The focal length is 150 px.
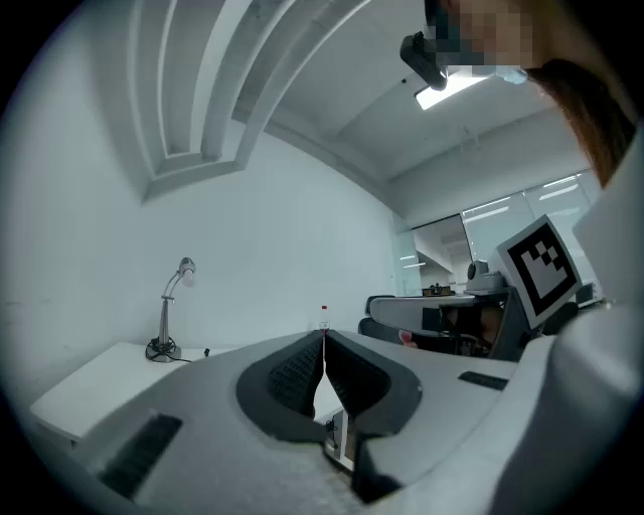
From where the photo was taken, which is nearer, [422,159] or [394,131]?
[394,131]

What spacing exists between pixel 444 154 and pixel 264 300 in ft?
12.314

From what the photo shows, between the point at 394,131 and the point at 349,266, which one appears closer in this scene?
the point at 349,266

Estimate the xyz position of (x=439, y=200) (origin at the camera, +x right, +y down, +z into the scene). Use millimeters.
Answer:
(2052, -991, 2219)

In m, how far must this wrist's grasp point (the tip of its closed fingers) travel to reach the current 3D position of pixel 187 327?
0.869

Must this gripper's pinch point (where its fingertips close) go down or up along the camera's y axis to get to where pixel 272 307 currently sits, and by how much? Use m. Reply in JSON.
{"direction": "down", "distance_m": 0.253}

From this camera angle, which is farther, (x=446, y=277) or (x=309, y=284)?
(x=446, y=277)

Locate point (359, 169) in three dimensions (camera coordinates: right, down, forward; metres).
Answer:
(0.597, -1.424, 2.247)

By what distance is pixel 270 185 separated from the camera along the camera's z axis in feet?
3.385

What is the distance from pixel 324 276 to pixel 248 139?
105.6 centimetres

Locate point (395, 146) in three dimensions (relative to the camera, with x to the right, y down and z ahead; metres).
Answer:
(1.298, -1.970, 2.209)

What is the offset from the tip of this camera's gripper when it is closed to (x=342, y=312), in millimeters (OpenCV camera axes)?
(152, 404, 1087)

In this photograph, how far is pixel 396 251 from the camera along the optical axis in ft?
6.735

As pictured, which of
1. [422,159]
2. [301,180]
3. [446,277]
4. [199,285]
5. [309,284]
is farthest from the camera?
[446,277]

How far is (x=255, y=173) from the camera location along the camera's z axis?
974 mm

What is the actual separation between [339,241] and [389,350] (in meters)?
1.296

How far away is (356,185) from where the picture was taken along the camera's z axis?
5.857ft

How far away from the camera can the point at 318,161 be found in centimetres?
144.3

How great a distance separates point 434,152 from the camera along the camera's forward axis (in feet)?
7.094

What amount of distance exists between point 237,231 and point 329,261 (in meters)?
0.711

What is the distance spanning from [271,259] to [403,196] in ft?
9.316

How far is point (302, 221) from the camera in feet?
3.759

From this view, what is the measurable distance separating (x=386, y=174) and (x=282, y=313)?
326.3 cm

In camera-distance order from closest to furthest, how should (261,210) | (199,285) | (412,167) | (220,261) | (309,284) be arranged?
(199,285) < (220,261) < (261,210) < (309,284) < (412,167)

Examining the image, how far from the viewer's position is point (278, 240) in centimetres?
98.6

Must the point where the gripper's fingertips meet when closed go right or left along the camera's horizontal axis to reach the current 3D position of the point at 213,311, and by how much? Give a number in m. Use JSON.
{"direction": "left", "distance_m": 0.574}

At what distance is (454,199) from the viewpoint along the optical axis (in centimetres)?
203.8
